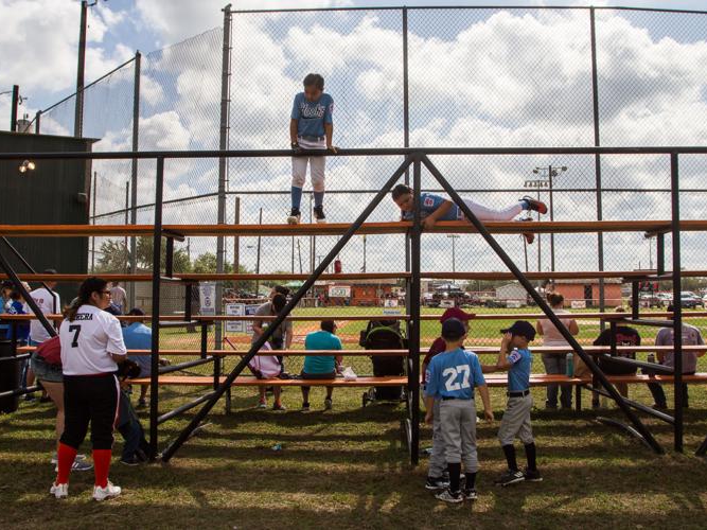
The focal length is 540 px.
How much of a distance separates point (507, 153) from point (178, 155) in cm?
297

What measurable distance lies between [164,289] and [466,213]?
1881cm

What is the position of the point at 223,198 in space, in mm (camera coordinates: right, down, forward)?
(-2012, -1022, 8285)

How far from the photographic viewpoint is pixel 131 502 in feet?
12.6

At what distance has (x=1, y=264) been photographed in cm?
484

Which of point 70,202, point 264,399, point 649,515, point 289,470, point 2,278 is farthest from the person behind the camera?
point 70,202

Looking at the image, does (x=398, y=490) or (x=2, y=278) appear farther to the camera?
(x=2, y=278)

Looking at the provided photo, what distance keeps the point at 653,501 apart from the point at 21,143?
1349 cm

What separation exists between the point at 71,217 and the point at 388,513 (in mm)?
11764

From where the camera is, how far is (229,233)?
4.95 meters

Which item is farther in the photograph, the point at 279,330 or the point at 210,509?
the point at 279,330

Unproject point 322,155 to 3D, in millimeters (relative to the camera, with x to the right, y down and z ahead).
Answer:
(-286, -1015, 4994)

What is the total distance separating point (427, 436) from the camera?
5632 mm

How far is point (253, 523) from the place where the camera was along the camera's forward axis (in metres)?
3.54

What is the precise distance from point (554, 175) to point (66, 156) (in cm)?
703

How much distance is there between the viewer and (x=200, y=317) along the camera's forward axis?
6073 mm

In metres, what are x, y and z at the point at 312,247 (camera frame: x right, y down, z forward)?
(-0.62, -0.26, 8.03)

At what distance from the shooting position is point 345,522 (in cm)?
358

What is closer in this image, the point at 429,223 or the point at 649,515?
the point at 649,515

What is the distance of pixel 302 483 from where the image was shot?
14.1 ft

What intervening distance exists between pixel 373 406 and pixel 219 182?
4.09 meters

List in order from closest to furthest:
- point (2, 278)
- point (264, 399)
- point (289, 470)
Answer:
point (289, 470) < point (2, 278) < point (264, 399)

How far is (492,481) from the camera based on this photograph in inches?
170
